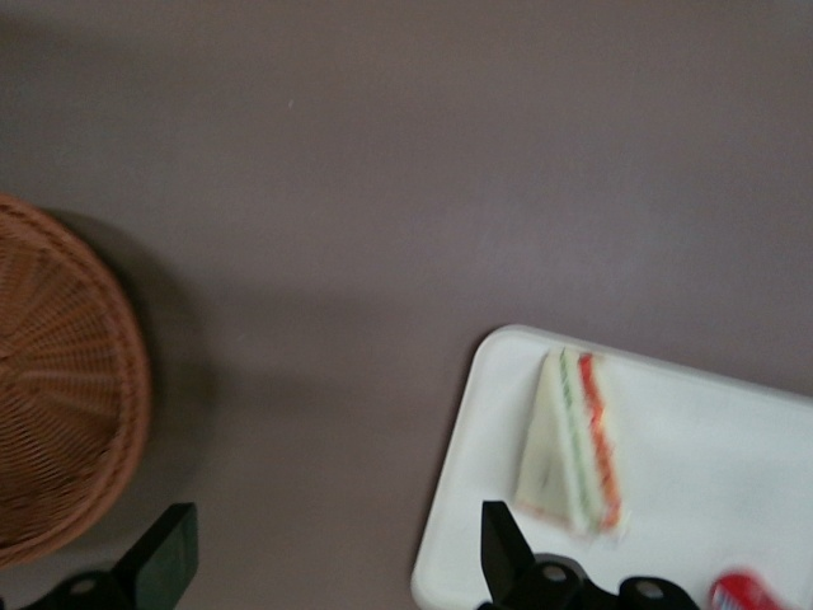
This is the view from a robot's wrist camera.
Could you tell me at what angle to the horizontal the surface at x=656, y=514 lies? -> 0°.
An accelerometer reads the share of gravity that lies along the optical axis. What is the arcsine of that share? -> 87°.
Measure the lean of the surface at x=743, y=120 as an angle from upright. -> 90°.
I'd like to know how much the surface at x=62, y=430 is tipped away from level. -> 3°.
